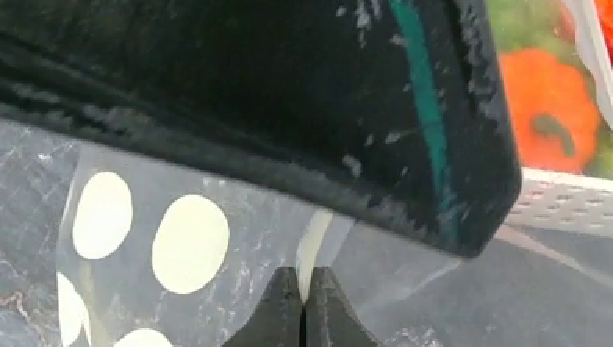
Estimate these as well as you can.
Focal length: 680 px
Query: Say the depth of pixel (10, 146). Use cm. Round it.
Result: It's roughly 38 centimetres from the lens.
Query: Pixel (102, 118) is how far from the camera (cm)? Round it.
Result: Depth: 6 centimetres.
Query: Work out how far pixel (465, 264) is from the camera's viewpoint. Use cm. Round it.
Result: About 37 centimetres from the camera.
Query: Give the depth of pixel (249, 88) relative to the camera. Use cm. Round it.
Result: Estimated at 7 centimetres.
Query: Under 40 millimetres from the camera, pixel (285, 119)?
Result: No
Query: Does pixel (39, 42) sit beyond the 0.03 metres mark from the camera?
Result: Yes
